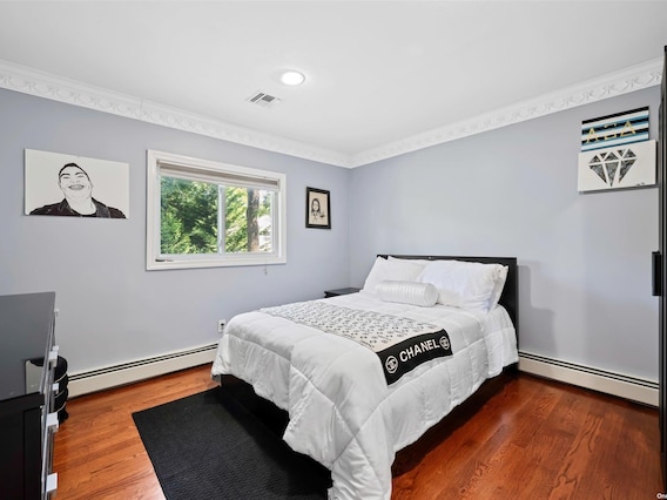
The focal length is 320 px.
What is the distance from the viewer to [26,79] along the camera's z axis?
2.16 meters

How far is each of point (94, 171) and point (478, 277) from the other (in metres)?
3.18

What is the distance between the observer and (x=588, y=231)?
8.33 feet

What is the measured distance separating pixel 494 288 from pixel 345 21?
87.2 inches

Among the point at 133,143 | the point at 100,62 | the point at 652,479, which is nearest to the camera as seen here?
the point at 652,479

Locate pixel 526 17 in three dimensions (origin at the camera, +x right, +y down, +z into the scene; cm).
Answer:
(105, -128, 178)

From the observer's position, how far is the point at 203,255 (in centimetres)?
314

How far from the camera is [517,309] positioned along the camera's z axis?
9.47 ft

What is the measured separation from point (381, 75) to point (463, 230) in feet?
5.61

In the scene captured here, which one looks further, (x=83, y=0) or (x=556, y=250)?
(x=556, y=250)

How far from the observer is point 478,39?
1.96 m

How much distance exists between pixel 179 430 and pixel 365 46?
267 centimetres

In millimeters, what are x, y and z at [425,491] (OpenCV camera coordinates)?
(434, 1145, 1527)

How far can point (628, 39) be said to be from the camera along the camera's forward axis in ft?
6.58

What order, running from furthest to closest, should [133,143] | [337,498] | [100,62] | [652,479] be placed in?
[133,143]
[100,62]
[652,479]
[337,498]

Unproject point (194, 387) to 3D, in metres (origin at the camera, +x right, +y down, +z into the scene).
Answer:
(-1.14, 1.13, 2.57)

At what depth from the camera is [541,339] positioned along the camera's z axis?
2.80m

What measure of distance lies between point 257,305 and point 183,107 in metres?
2.05

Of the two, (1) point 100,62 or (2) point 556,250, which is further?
(2) point 556,250

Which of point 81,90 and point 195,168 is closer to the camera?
point 81,90

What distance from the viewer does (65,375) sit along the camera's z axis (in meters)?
2.02

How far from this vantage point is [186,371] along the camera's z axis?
289 cm

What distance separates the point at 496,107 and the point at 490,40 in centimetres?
107
